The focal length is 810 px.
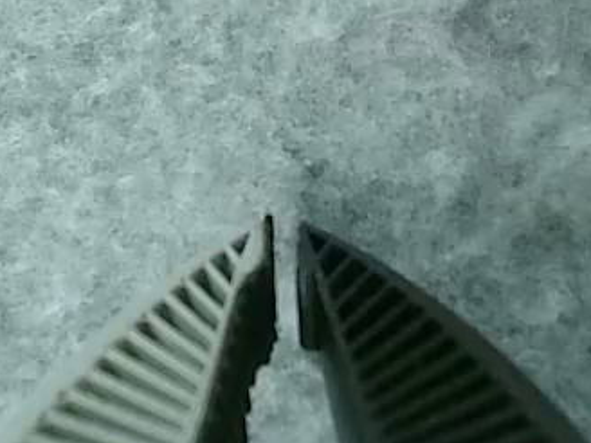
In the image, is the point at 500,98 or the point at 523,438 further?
the point at 500,98

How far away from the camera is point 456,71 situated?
15.1cm

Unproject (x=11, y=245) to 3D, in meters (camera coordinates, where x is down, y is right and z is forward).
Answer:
(0.004, -0.054, 0.163)

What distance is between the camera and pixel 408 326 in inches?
4.28

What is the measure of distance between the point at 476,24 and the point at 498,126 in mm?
21

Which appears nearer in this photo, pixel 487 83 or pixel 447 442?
pixel 447 442

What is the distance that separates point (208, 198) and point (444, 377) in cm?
7.1

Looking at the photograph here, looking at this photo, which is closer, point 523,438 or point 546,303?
point 523,438

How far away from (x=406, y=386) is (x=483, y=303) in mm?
54

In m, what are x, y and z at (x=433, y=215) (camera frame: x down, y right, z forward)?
(-0.001, 0.026, 0.150)

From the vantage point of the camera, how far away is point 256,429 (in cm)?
15.2

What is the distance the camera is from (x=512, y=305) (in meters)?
0.147

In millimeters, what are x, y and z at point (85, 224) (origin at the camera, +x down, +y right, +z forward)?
(0, -40, 161)

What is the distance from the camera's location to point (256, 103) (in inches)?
6.19

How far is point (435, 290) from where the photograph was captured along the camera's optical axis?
5.88 inches

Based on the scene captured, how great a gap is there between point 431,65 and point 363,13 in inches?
0.67

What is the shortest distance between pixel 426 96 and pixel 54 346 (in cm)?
8.4

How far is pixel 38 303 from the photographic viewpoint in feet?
0.528

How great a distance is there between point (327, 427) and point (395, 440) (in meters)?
0.059

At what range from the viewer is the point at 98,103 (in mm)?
162

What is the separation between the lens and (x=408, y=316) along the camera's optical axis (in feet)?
0.365
